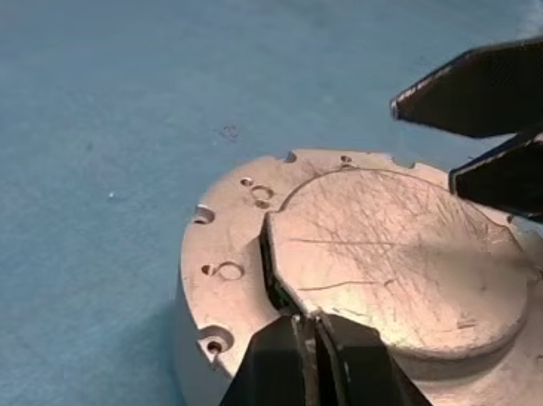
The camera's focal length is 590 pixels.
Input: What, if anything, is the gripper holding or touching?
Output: The lower finger appears to be touching the edge of the raised disc on the metal part.
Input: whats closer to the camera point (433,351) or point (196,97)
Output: point (433,351)
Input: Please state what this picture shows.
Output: The picture shows dark gripper fingers positioned at a round, silver-coloured metal part on a blue surface.
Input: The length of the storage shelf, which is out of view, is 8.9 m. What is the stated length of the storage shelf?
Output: It is 8.9 m.
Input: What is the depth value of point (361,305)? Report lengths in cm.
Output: about 11.0cm
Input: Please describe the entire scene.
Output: A round metallic object with a scratched, raised disc on top and several holes around its rim rests on a plain blue surface. Dark, angular gripper fingers extend into view from the right and from the bottom of the image.
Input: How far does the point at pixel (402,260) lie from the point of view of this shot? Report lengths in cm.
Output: about 12.2cm
